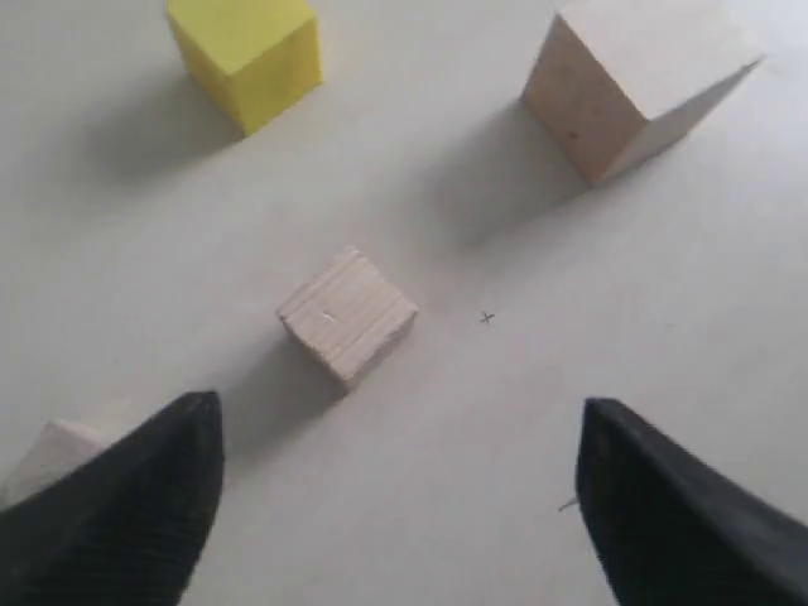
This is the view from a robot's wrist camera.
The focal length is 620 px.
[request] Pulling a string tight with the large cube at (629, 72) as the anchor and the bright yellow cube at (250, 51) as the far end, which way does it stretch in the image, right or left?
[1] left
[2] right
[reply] 1
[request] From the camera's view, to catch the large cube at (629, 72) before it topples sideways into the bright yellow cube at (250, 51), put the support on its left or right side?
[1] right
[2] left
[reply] 2
